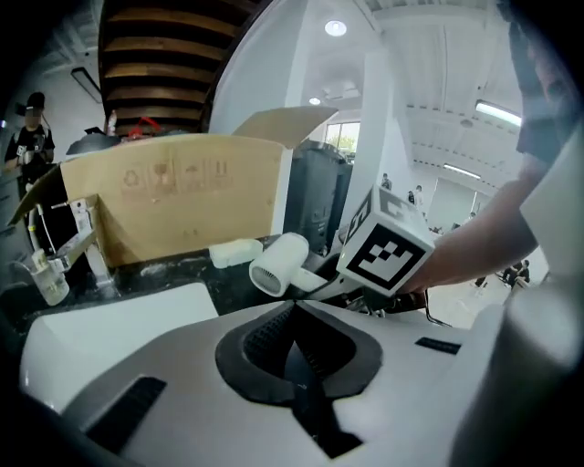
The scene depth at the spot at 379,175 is 1.063 m.
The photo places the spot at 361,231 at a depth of 0.107 m.
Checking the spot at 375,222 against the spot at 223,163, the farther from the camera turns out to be the spot at 223,163.
